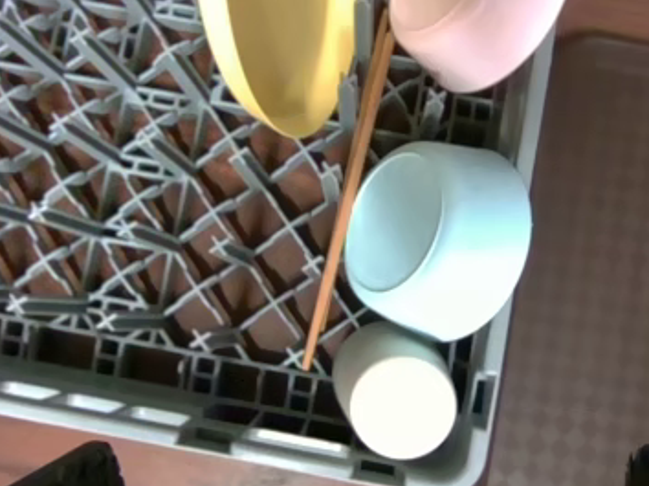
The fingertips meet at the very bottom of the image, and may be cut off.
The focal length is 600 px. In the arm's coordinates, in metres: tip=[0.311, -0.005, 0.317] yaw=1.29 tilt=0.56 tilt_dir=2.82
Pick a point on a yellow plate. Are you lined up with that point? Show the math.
Yellow plate: at (279, 21)
Where the gripper would land: (352, 376)
Error right in the picture ≈ -0.045 m
Error up in the picture ≈ 0.208 m
Picture right, in the arm's axes = (cos(yaw), sin(yaw)) = (cos(1.29), sin(1.29)) = (0.277, 0.961)
Picture up, in the arm's axes = (-sin(yaw), cos(yaw)) = (-0.961, 0.277)
Move = error right · picture right + error up · picture up = -0.045 · (0.277, 0.961) + 0.208 · (-0.961, 0.277) = (-0.212, 0.014) m
New position = tip + move = (0.311, -0.005) + (-0.212, 0.014) = (0.099, 0.009) m
Distance to move = √((-0.212)² + 0.014²) = 0.212 m
Lined up (within 0.02 m)? 0.212 ≥ 0.02, so no
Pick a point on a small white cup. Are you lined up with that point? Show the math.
Small white cup: at (398, 402)
Where the gripper would land: (352, 376)
Error right in the picture ≈ 0.025 m
Error up in the picture ≈ -0.012 m
Picture right, in the arm's axes = (cos(yaw), sin(yaw)) = (cos(1.29), sin(1.29)) = (0.277, 0.961)
Picture up, in the arm's axes = (-sin(yaw), cos(yaw)) = (-0.961, 0.277)
Move = error right · picture right + error up · picture up = 0.025 · (0.277, 0.961) + (-0.012) · (-0.961, 0.277) = (0.018, 0.021) m
New position = tip + move = (0.311, -0.005) + (0.018, 0.021) = (0.329, 0.016) m
Distance to move = √(0.018² + 0.021²) = 0.028 m
Lined up (within 0.02 m)? 0.028 ≥ 0.02, so no
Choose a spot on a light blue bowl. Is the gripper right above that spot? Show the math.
Light blue bowl: at (439, 239)
Where the gripper would land: (352, 376)
Error right in the picture ≈ 0.043 m
Error up in the picture ≈ 0.071 m
Picture right, in the arm's axes = (cos(yaw), sin(yaw)) = (cos(1.29), sin(1.29)) = (0.277, 0.961)
Picture up, in the arm's axes = (-sin(yaw), cos(yaw)) = (-0.961, 0.277)
Move = error right · picture right + error up · picture up = 0.043 · (0.277, 0.961) + 0.071 · (-0.961, 0.277) = (-0.056, 0.061) m
New position = tip + move = (0.311, -0.005) + (-0.056, 0.061) = (0.255, 0.056) m
Distance to move = √((-0.056)² + 0.061²) = 0.083 m
Lined up (within 0.02 m)? 0.083 ≥ 0.02, so no
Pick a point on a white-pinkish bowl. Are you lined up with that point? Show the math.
White-pinkish bowl: at (481, 4)
Where the gripper would land: (352, 376)
Error right in the picture ≈ 0.068 m
Error up in the picture ≈ 0.203 m
Picture right, in the arm's axes = (cos(yaw), sin(yaw)) = (cos(1.29), sin(1.29)) = (0.277, 0.961)
Picture up, in the arm's axes = (-sin(yaw), cos(yaw)) = (-0.961, 0.277)
Move = error right · picture right + error up · picture up = 0.068 · (0.277, 0.961) + 0.203 · (-0.961, 0.277) = (-0.176, 0.122) m
New position = tip + move = (0.311, -0.005) + (-0.176, 0.122) = (0.135, 0.117) m
Distance to move = √((-0.176)² + 0.122²) = 0.214 m
Lined up (within 0.02 m)? 0.214 ≥ 0.02, so no
